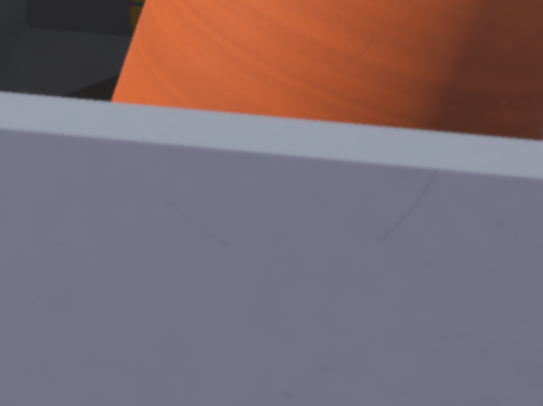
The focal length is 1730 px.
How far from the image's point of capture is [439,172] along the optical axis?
206 millimetres

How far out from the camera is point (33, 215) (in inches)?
8.47

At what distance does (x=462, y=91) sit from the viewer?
0.934 feet

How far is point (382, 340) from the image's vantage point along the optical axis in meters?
0.218

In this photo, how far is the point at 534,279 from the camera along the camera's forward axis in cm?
21.1

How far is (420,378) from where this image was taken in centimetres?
22.0
